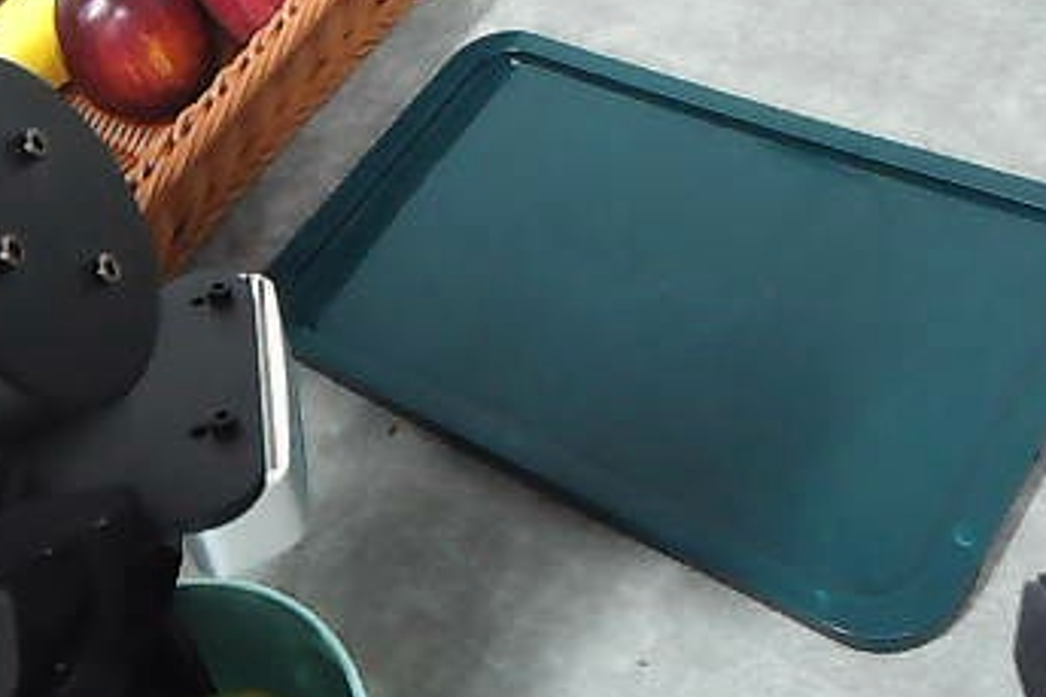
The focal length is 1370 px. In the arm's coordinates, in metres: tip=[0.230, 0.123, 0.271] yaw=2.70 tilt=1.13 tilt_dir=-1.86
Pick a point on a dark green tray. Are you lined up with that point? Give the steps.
Dark green tray: pixel (719, 315)
Where the gripper would land if lowered vertically: below the image
Offset right in the image ≈ -0.002 m
Offset up in the image ≈ 0.230 m
Image right, in the arm's axes = (cos(yaw), sin(yaw)) = (cos(2.70), sin(2.70)) = (-0.904, 0.427)
Image up, in the arm's axes = (-sin(yaw), cos(yaw)) = (-0.427, -0.904)
Move = offset right × image right + offset up × image up = -0.002 × (-0.904, 0.427) + 0.230 × (-0.427, -0.904) = (-0.096, -0.209) m
Goal = tip + move = (0.230, 0.123) + (-0.096, -0.209) = (0.134, -0.086) m
Length of the move = √((-0.096)² + (-0.209)²) = 0.230 m
Lined up (within 0.02 m)? 0.230 ≥ 0.02, so no
